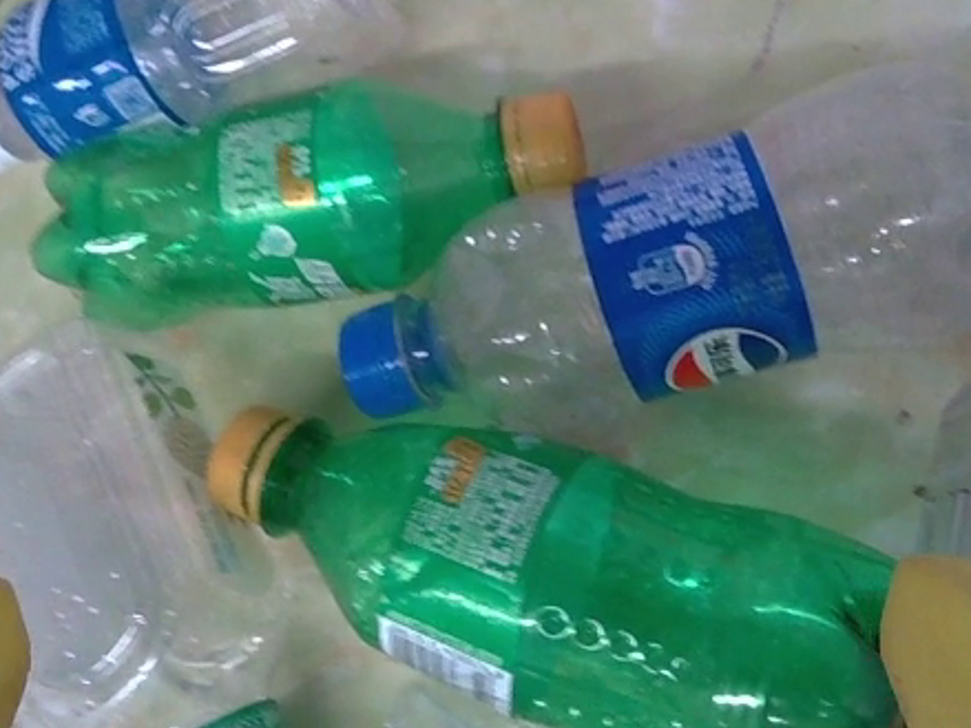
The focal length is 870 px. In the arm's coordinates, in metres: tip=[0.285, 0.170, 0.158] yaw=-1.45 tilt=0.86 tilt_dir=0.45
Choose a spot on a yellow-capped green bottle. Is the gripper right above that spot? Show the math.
Yellow-capped green bottle: at (629, 614)
Going straight down, the gripper lands at: (607, 606)
Offset right in the image ~ 0.004 m
Offset up in the image ~ -0.001 m
Image right, in the arm's axes = (cos(yaw), sin(yaw)) = (cos(-1.45), sin(-1.45)) = (0.121, -0.993)
Image up, in the arm's axes = (-sin(yaw), cos(yaw)) = (0.993, 0.121)
Move = offset right * image right + offset up * image up = 0.004 * (0.121, -0.993) + (-0.001) * (0.993, 0.121) = (-0.001, -0.004) m
Goal = tip + move = (0.285, 0.170) + (-0.001, -0.004) = (0.284, 0.166) m
Length of the move = sqrt((-0.001)**2 + (-0.004)**2) = 0.004 m
Lined up (within 0.02 m)? 0.004 < 0.02, so yes
